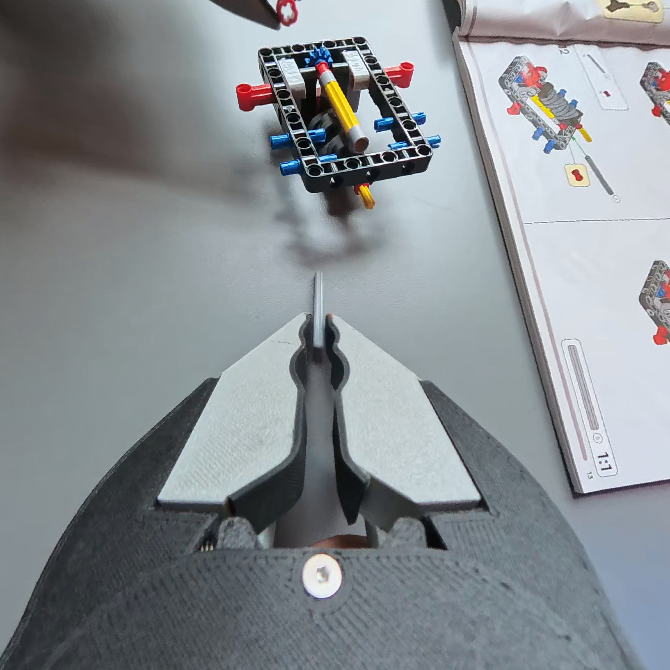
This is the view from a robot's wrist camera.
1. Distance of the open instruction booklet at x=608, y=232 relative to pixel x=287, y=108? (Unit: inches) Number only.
7.1
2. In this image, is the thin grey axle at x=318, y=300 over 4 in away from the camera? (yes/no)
yes
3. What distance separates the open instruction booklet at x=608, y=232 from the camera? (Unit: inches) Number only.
7.5
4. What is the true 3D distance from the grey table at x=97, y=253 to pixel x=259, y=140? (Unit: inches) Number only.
3.9
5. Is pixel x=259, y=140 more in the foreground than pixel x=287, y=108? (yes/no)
no
